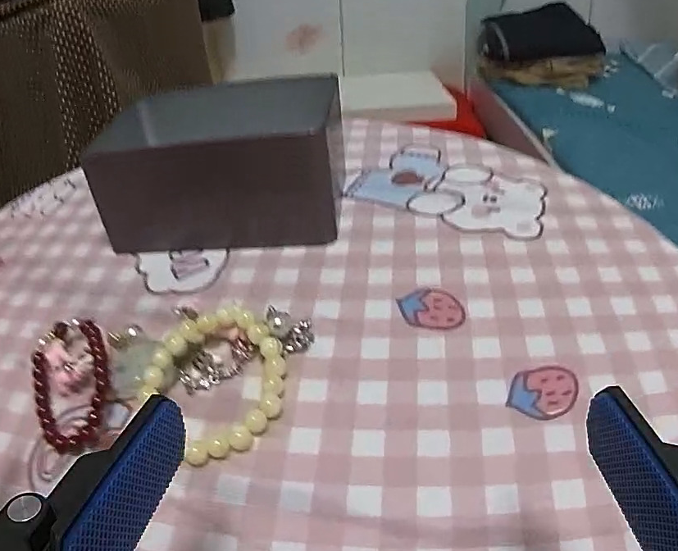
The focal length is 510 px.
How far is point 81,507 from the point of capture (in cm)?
7.1

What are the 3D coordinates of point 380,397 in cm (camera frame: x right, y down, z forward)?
(1.7, 5.0, 20.2)

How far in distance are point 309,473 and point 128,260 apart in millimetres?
184

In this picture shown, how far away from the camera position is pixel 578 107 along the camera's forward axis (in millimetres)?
1107

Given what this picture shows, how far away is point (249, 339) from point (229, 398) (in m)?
0.027

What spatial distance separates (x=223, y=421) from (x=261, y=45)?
1440mm

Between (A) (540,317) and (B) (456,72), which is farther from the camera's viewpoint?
(B) (456,72)

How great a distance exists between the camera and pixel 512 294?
24.0 centimetres

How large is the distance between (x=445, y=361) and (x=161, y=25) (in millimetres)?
928

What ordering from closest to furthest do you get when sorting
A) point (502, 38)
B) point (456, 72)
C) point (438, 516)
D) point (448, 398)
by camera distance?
point (438, 516) < point (448, 398) < point (502, 38) < point (456, 72)

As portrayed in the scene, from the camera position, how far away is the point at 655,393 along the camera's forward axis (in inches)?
7.16

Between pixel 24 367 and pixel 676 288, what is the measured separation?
0.348 m

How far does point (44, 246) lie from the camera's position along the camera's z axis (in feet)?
1.040

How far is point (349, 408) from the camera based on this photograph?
0.199m

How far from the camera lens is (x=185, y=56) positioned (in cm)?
98.2

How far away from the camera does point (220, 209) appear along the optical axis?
0.272m

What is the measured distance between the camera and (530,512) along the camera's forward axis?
15.5 cm

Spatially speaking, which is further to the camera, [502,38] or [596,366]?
[502,38]

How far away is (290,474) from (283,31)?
4.795 ft

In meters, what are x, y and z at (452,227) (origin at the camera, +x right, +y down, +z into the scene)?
(0.065, -0.028, 0.287)

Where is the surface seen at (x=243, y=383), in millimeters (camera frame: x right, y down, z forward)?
(-41, 47, 214)

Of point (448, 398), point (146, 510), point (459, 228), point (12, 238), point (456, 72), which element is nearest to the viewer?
point (146, 510)

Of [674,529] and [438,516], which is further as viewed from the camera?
[438,516]
